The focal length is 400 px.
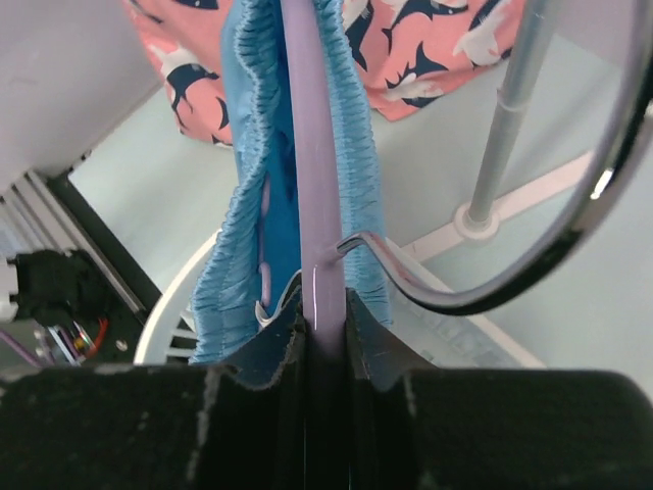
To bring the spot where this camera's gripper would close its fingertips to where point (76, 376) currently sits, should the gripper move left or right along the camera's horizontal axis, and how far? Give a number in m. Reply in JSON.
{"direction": "left", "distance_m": 0.021}

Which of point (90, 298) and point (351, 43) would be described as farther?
point (90, 298)

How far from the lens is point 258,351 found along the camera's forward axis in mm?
85

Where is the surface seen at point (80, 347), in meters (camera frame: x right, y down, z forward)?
(-0.377, 0.150, 0.594)

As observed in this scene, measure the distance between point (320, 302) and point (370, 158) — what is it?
0.230 feet

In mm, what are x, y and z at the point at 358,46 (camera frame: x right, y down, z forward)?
(36, -260, 513)

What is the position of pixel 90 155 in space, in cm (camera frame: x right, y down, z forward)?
(-43.0, -16.4, 70.6)

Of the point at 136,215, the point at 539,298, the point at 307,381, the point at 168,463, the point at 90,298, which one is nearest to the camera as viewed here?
the point at 168,463

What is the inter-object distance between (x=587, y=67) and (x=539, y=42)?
424 millimetres

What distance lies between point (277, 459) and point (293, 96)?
0.10 m

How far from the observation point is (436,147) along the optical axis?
22.94 inches

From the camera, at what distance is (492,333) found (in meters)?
0.35

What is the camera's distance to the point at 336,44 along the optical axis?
0.14 m

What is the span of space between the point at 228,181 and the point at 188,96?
135mm

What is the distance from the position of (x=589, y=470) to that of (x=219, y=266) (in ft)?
0.48

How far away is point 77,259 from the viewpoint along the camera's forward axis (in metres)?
0.59

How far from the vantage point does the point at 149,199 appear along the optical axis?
653 millimetres

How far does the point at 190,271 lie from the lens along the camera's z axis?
421 millimetres

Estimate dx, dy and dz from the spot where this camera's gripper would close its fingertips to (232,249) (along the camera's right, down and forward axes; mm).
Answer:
(-38, -16, 11)

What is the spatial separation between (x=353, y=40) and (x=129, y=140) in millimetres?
436

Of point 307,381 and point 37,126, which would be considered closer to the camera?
point 307,381

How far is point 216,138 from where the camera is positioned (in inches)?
23.94

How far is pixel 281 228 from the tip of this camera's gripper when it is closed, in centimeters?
3.6

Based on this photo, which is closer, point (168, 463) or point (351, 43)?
point (168, 463)

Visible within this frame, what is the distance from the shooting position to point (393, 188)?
1.893ft

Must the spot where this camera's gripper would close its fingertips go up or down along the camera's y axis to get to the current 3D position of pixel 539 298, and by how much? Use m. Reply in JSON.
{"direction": "down", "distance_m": 0.047}

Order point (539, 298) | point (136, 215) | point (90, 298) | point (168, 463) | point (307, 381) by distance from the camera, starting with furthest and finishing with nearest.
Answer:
1. point (136, 215)
2. point (90, 298)
3. point (539, 298)
4. point (307, 381)
5. point (168, 463)
